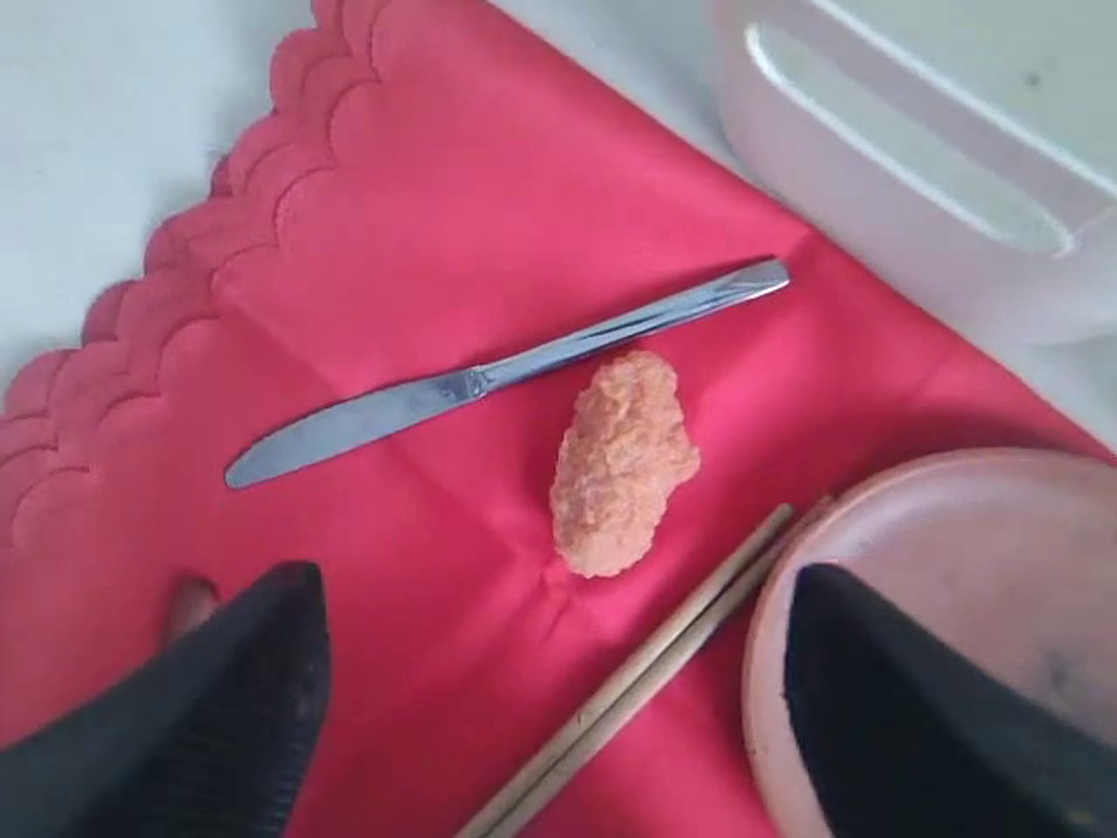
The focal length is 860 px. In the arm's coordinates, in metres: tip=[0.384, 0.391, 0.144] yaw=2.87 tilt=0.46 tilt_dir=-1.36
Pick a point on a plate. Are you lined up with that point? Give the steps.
Plate: pixel (990, 545)
Spot straight below the gripper: (659, 519)
Offset right in the picture ≈ 0.094 m
Offset up in the picture ≈ -0.004 m
Picture right, in the arm's axes = (cos(yaw), sin(yaw)) = (cos(2.87), sin(2.87)) = (-0.963, 0.268)
Picture up, in the arm's axes = (-sin(yaw), cos(yaw)) = (-0.268, -0.963)
Move = offset right × picture right + offset up × picture up = 0.094 × (-0.963, 0.268) + (-0.004) × (-0.268, -0.963) = (-0.089, 0.029) m
Goal = tip + move = (0.384, 0.391) + (-0.089, 0.029) = (0.295, 0.420) m
Distance to move = √((-0.089)² + 0.029²) = 0.094 m
Lined up (within 0.02 m)? 0.094 ≥ 0.02, so no
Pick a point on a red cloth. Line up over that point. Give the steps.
Red cloth: pixel (444, 201)
Spot straight below the gripper: (659, 519)
Offset right in the picture ≈ -0.080 m
Offset up in the picture ≈ 0.107 m
Picture right, in the arm's axes = (cos(yaw), sin(yaw)) = (cos(2.87), sin(2.87)) = (-0.963, 0.268)
Picture up, in the arm's axes = (-sin(yaw), cos(yaw)) = (-0.268, -0.963)
Move = offset right × picture right + offset up × picture up = -0.080 × (-0.963, 0.268) + 0.107 × (-0.268, -0.963) = (0.048, -0.124) m
Goal = tip + move = (0.384, 0.391) + (0.048, -0.124) = (0.432, 0.267) m
Distance to move = √(0.048² + (-0.124)²) = 0.133 m
Lined up to begin with (within 0.02 m)? 0.133 ≥ 0.02, so no
